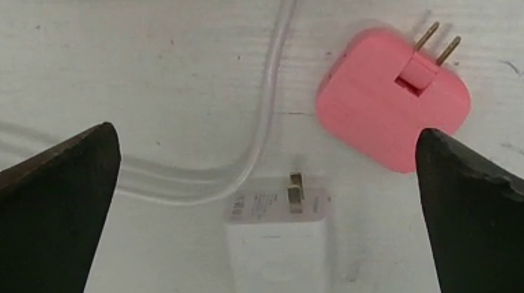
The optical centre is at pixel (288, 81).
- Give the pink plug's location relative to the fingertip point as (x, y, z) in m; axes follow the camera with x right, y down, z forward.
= (0.053, -0.011, 0.110)
